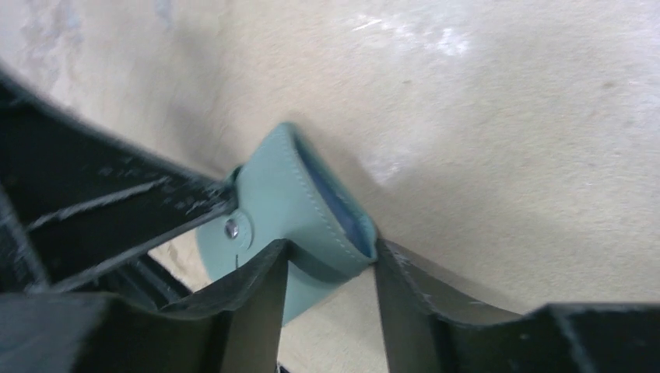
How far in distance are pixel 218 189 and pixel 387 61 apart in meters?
0.094

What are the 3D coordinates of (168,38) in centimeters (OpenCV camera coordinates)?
(-9.5, -8.7, 19.0)

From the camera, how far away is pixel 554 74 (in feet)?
0.339

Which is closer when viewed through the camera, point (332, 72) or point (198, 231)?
point (332, 72)

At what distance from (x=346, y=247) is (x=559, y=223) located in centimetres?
7.5

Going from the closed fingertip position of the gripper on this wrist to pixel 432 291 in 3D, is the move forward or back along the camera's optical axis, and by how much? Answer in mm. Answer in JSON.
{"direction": "back", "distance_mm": 60}

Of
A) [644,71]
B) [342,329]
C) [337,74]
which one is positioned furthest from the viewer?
[342,329]

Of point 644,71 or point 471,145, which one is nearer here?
point 644,71

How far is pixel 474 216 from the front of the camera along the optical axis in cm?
12.7

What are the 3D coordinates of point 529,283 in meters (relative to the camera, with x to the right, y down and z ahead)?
(0.071, 0.034, 0.123)

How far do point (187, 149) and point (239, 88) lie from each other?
0.061 meters

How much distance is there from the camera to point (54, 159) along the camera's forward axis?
4.61 inches

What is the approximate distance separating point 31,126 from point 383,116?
125mm

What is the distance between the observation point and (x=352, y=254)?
0.134 m

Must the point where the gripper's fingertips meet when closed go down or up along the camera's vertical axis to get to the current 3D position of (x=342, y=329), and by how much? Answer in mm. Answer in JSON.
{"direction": "down", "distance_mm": 47}

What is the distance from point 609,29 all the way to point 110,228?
0.571 feet

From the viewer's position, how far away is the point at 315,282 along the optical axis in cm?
14.7

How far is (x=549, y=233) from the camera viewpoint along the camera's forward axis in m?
0.115

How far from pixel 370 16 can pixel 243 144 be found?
0.092 metres

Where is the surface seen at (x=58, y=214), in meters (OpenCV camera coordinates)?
(-0.094, 0.008, 0.114)

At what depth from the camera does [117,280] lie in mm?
276

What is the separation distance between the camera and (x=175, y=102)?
201 millimetres

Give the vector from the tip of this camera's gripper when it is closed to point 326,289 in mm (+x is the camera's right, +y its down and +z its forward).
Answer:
(-2, 17, 0)

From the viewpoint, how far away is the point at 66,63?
0.850ft

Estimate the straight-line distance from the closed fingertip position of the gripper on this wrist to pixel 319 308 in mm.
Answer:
51

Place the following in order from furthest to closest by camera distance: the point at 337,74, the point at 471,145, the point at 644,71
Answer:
the point at 337,74, the point at 471,145, the point at 644,71

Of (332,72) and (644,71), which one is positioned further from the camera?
(332,72)
